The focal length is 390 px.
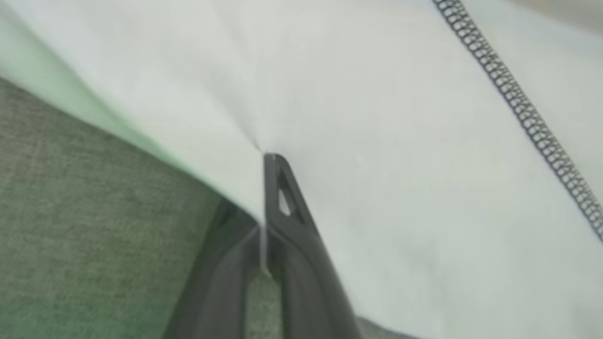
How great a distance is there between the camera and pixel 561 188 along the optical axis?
0.496 ft

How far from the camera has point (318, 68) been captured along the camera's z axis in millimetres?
115

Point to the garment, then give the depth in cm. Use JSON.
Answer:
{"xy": [375, 107], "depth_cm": 12.2}

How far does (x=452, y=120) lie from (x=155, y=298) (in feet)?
0.35

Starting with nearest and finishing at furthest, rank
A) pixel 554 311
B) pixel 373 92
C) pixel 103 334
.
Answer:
pixel 103 334, pixel 373 92, pixel 554 311

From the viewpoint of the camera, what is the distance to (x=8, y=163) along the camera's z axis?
79 mm

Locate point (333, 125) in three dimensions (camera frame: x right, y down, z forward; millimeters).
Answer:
(9, -13, 114)

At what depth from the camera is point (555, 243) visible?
15.0 centimetres

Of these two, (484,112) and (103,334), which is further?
(484,112)

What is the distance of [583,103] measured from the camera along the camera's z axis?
0.501 ft

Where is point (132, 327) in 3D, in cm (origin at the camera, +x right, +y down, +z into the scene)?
(-4.0, 3.8, 9.0)

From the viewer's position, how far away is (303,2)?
0.369 feet

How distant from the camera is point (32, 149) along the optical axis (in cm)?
8.1

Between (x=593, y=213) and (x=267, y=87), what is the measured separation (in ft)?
0.44

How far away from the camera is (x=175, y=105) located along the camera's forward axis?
0.09 metres

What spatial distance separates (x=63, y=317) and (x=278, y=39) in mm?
91

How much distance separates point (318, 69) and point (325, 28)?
0.01 m

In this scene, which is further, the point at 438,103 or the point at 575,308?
the point at 575,308
